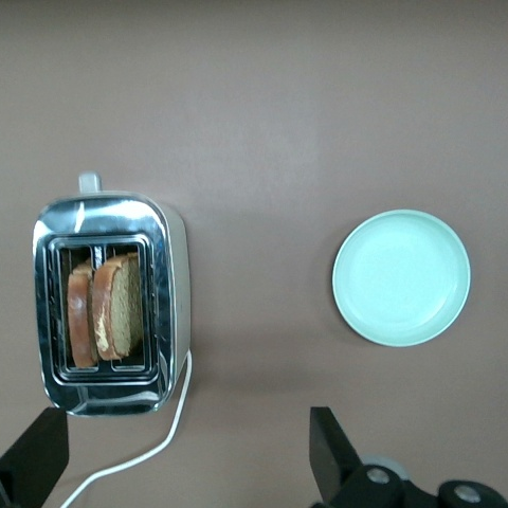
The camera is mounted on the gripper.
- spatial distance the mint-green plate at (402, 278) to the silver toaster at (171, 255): 14.2 inches
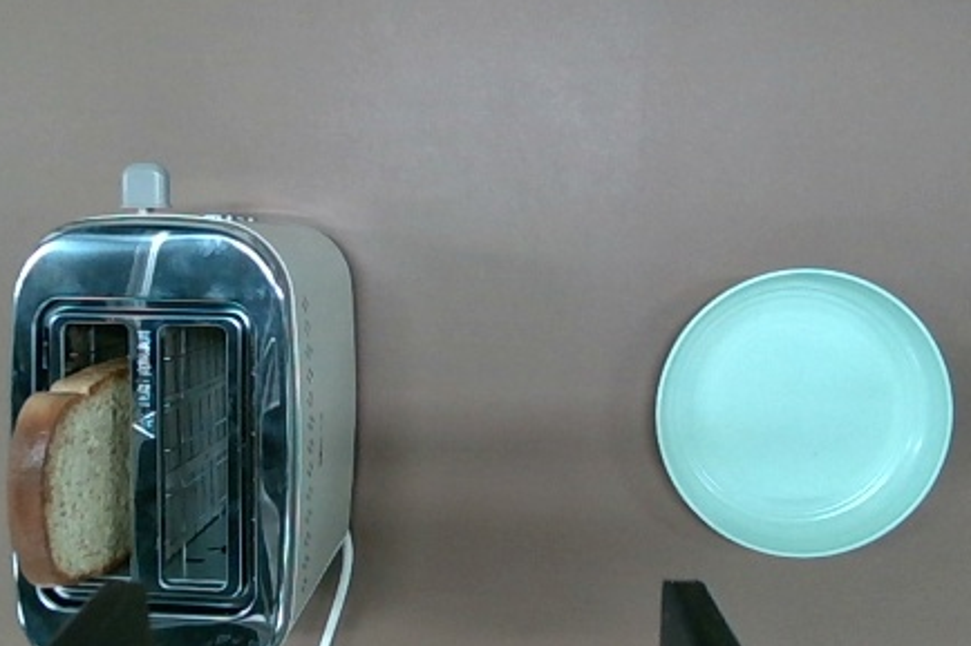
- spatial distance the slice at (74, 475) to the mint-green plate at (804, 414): 18.3 inches
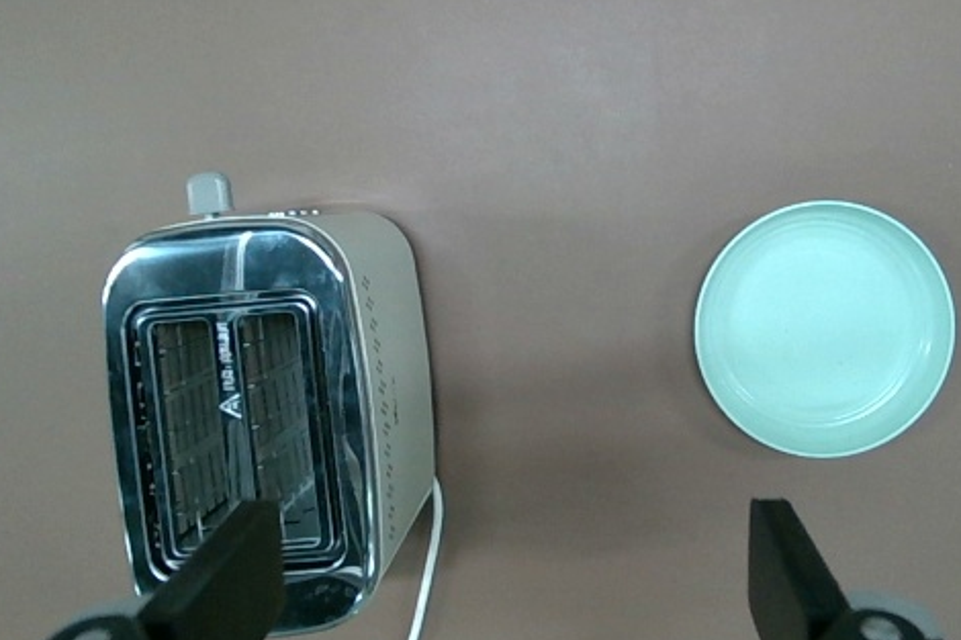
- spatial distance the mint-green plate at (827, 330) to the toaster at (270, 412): 16.1 inches
